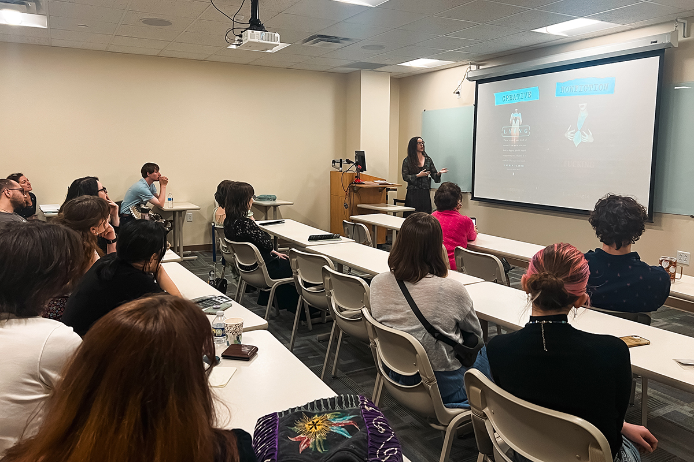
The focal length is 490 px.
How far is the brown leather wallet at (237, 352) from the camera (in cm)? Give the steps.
Edges: (224, 350), (256, 353)
Actual span ~ 12.5 cm
Span in pixels = sqrt((256 - 224)**2 + (353 - 350)**2) = 32 px
Distance = focal length * actual span / span in pixels = 490 * 12.5 / 32 = 191.4 cm
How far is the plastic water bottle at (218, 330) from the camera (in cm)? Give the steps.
Edges: (217, 311), (221, 344)
Actual span ~ 14.8 cm
Span in pixels = sqrt((221 - 217)**2 + (344 - 311)**2) = 33 px
Distance = focal length * actual span / span in pixels = 490 * 14.8 / 33 = 219.8 cm
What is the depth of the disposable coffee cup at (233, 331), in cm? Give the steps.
Edges: (234, 316), (233, 344)
Actual span ~ 11.5 cm
Span in pixels = sqrt((234 - 233)**2 + (344 - 316)**2) = 28 px
Distance = focal length * actual span / span in pixels = 490 * 11.5 / 28 = 201.2 cm
